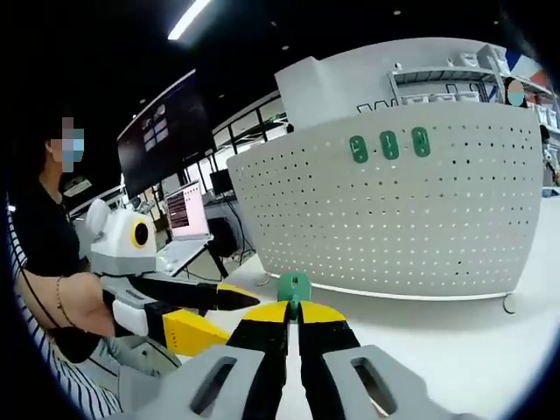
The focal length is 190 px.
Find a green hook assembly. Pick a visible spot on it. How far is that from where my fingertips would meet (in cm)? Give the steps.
Where the fingertips would meet: at (306, 290), depth ≈ 12.8 cm
Green hook assembly: at (293, 286), depth ≈ 12.9 cm
Forward = object depth - fingertip depth = 12.9 - 12.8 = 0.1 cm
Right of the fingertips ≈ -0.9 cm
Down from the fingertips ≈ -0.3 cm
Total distance = √(forward² + right² + down²) = √(0.1² + (-0.9)² + (-0.3)²) = 1.0 cm
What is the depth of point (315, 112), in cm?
243.1
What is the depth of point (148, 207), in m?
3.548
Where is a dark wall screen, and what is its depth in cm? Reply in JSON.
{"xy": [162, 131], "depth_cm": 53.4}
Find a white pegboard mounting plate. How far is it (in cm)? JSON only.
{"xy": [394, 210], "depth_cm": 27.5}
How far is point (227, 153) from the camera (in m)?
4.898
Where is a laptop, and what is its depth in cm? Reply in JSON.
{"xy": [188, 219], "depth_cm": 74.0}
